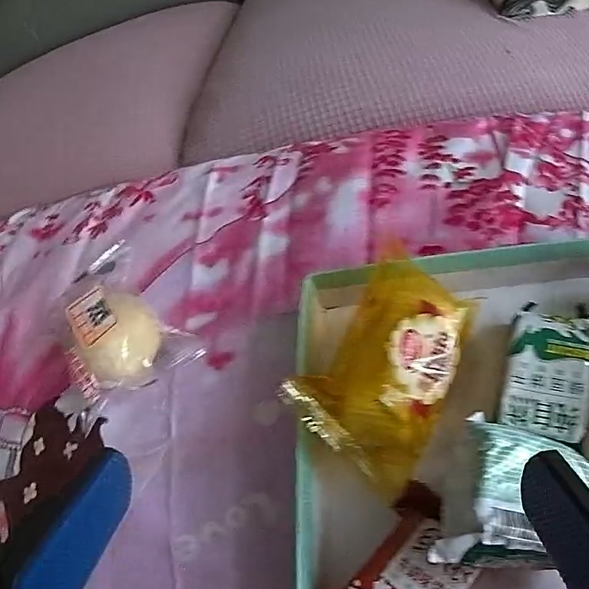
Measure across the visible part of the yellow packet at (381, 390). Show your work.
Physical span ≈ 8.9 cm
Edges: (334, 448), (456, 298)
Apparent span = sqrt((456 - 334)^2 + (448 - 298)^2) = 193 px
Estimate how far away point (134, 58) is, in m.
0.60
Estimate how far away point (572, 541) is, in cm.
7.8
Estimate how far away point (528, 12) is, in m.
0.40
